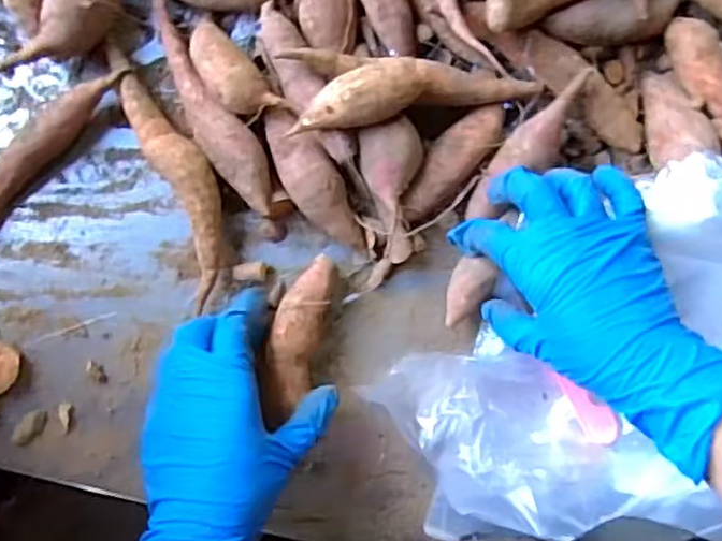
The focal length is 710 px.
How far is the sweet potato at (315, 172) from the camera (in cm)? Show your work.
Edges: (269, 110), (359, 252)
Physical span ≈ 10.4 cm
Apparent span = √((359 − 269)² + (252 − 110)²) = 168 px
Depth = focal length × physical span ÷ apparent span = 710 × 10.4 ÷ 168 = 44.0 cm
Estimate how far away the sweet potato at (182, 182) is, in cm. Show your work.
Edges: (110, 40), (206, 305)
Physical span ≈ 17.3 cm
Apparent span = √((206 − 110)² + (305 − 40)²) = 282 px
Depth = focal length × physical span ÷ apparent span = 710 × 17.3 ÷ 282 = 43.6 cm
